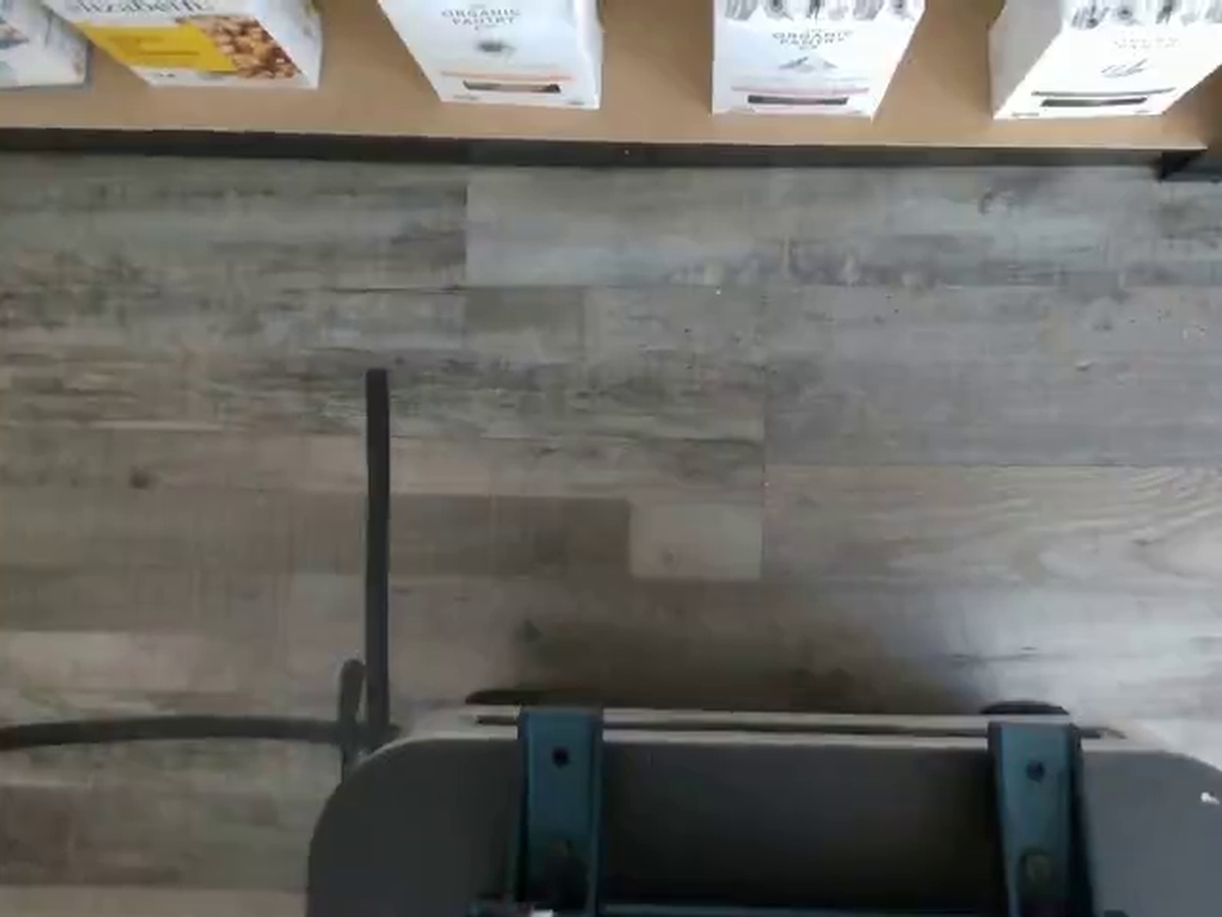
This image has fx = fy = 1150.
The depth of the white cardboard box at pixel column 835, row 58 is 73 centimetres.
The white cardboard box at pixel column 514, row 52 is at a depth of 76 centimetres.
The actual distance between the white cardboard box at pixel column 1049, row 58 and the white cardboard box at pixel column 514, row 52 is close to 34 centimetres.
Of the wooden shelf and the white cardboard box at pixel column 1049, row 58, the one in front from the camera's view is the white cardboard box.
